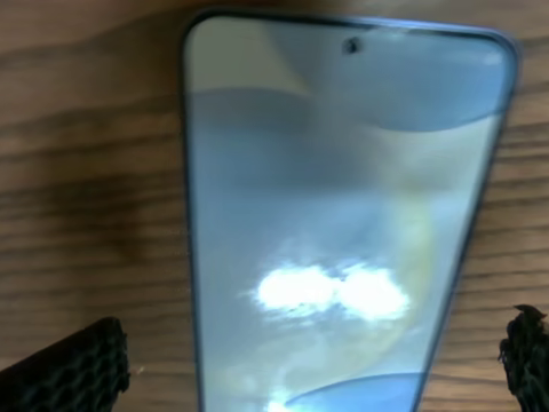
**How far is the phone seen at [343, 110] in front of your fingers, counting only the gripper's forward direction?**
Roughly 1.7 centimetres.

